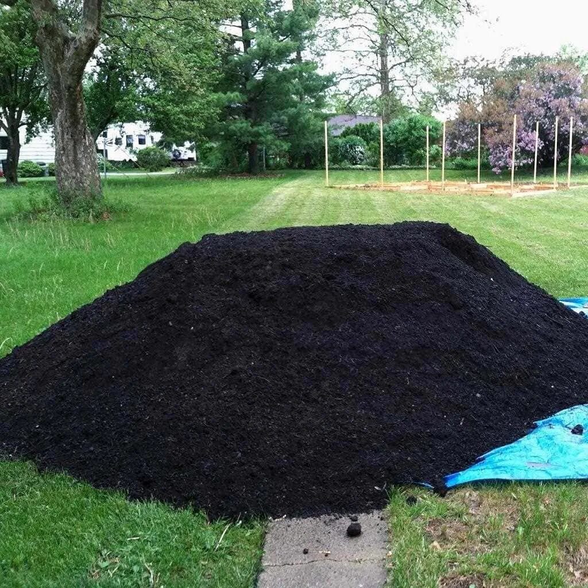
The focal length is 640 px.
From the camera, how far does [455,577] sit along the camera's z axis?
6.91 ft

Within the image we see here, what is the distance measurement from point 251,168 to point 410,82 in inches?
462

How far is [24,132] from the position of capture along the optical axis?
34.7m

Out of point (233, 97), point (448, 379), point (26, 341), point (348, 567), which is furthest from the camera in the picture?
point (233, 97)

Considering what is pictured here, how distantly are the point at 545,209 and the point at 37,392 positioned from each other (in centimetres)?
1124

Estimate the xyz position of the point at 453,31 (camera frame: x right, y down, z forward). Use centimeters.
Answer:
(622, -1023, 2514)

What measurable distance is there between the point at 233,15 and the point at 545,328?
34.4ft

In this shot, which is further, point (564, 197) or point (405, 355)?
point (564, 197)

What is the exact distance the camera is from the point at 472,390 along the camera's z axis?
10.5 feet

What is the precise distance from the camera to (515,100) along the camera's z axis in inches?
872

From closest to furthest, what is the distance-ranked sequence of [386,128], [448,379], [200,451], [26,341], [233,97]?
[200,451], [448,379], [26,341], [233,97], [386,128]

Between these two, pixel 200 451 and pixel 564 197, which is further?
pixel 564 197

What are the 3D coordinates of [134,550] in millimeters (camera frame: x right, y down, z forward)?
(-563, 905, 2275)

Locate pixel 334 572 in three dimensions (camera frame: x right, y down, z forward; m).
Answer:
(0.13, 0.93, 2.14)

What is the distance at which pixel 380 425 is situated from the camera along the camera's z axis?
2893 millimetres

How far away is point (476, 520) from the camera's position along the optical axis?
7.89 feet

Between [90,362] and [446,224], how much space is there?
8.96ft

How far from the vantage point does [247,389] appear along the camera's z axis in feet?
9.81

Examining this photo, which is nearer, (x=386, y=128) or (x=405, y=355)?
(x=405, y=355)

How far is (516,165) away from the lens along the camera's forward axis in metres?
22.2

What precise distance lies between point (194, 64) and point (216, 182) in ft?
13.8

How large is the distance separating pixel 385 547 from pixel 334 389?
91 cm

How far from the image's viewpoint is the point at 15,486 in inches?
107
